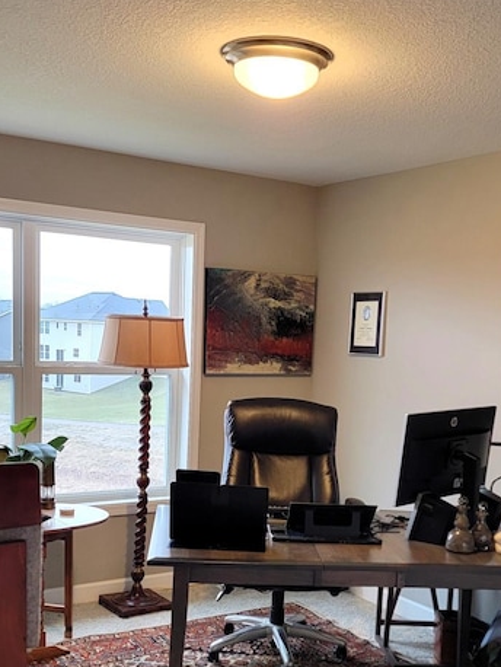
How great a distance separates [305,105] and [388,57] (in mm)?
634

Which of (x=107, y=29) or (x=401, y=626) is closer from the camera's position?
(x=107, y=29)

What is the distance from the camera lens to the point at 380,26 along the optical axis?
2447 millimetres

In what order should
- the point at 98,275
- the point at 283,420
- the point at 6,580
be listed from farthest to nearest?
1. the point at 98,275
2. the point at 283,420
3. the point at 6,580

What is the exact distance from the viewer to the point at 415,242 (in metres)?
4.35

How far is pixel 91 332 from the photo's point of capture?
14.6 feet

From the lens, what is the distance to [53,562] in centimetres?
415

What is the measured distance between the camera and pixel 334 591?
11.7 ft

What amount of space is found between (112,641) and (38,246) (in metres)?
2.11

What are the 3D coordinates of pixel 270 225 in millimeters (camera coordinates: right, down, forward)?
(128, -668, 4950)

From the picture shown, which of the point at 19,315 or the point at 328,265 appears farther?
the point at 328,265

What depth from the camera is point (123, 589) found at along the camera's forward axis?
4.42 meters

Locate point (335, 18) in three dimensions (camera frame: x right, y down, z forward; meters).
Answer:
(0.26, -0.92, 2.40)

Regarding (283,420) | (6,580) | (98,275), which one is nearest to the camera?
(6,580)

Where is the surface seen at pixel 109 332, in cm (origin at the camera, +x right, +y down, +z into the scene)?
(-71, 1, 398)

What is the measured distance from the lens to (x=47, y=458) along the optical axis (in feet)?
11.4

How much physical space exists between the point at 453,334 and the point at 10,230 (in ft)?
7.92

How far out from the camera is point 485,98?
3.07 meters

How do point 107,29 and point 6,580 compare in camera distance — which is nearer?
point 6,580

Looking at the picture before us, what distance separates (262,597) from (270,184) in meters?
2.55

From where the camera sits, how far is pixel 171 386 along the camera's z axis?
15.6ft

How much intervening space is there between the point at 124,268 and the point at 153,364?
0.91 meters

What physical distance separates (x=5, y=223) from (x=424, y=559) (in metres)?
2.81
